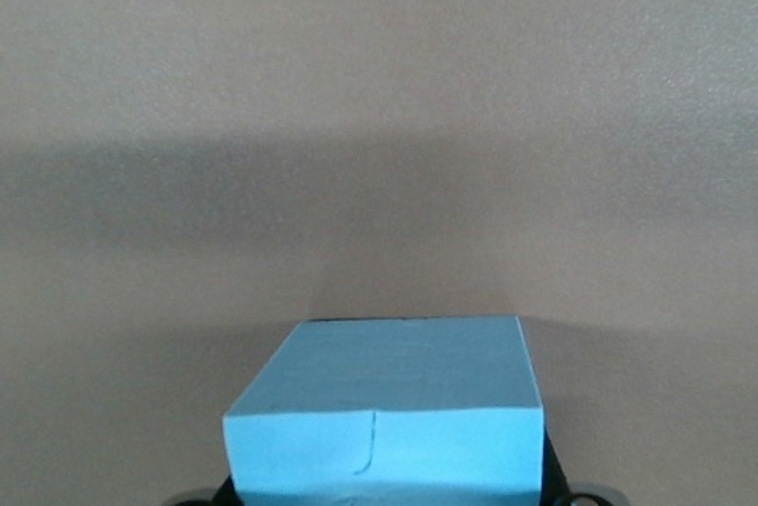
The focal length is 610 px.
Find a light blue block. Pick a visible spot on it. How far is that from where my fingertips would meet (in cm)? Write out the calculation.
Where the fingertips would meet: pixel (404, 448), depth ≈ 16.4 cm
Light blue block: pixel (382, 437), depth ≈ 11.6 cm
Forward = object depth - fingertip depth = 11.6 - 16.4 = -4.8 cm
Right of the fingertips ≈ -0.1 cm
Down from the fingertips ≈ -2.0 cm
Distance = √(forward² + right² + down²) = √((-4.8)² + (-0.1)² + (-2.0)²) = 5.2 cm
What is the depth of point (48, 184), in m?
0.172
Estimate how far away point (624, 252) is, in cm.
16.3
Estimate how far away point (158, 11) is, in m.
0.162
